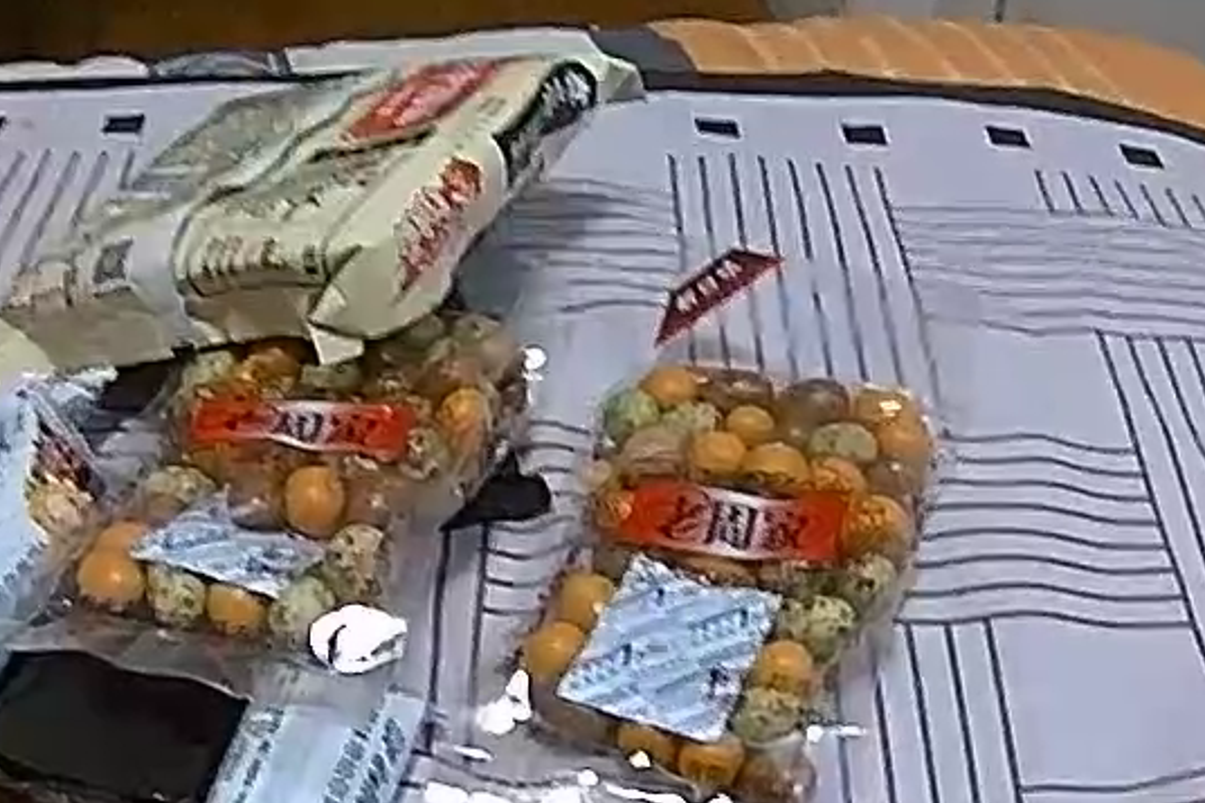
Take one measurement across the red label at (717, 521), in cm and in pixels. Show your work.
Real size ≈ 5.7 cm
Edge pixels: (617, 515), (843, 530)
Apparent size = √((843 - 617)² + (530 - 515)²) = 226 px
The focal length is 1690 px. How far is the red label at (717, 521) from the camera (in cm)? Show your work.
Depth = focal length × real size / apparent size = 1690 × 5.7 / 226 = 42.6 cm
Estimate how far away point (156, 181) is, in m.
0.476
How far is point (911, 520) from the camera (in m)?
0.403
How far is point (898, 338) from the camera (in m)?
0.499
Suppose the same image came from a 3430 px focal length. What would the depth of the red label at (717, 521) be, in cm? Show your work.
Depth = focal length × real size / apparent size = 3430 × 5.7 / 226 = 86.5 cm
